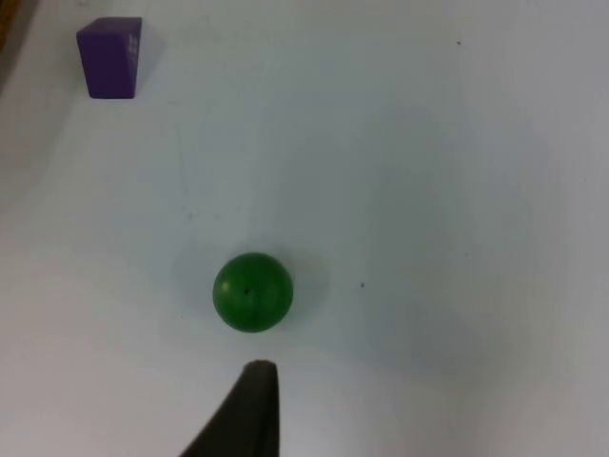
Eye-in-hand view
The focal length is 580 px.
(1) Checking: how far is the ball @ (253, 292) from my camera right now?
A. 30.9 cm B. 18.3 cm C. 10.8 cm
Solution: A
(2) Checking: how far is the block @ (110, 55) from my camera right now?
A. 50.7 cm B. 36.1 cm C. 25.7 cm D. 71.2 cm
Solution: B
(3) Checking: how far is the spot at (319, 279) from my camera right now?
A. 74.7 cm B. 34.7 cm
Solution: B
